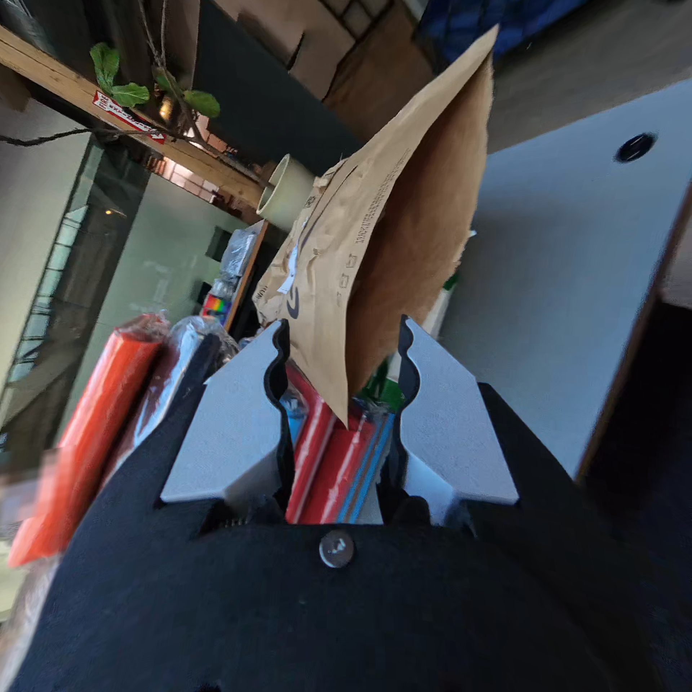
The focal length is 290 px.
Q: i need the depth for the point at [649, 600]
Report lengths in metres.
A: 0.256 metres.
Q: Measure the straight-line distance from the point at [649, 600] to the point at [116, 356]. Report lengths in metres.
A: 0.565 metres.
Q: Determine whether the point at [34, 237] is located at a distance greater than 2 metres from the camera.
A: Yes.
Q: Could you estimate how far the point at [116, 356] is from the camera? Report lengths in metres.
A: 0.318 metres.
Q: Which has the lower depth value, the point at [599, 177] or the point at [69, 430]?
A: The point at [69, 430].
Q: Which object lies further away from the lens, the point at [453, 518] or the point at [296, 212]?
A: The point at [296, 212].
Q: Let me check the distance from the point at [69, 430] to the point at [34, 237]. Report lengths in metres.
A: 4.214 metres.
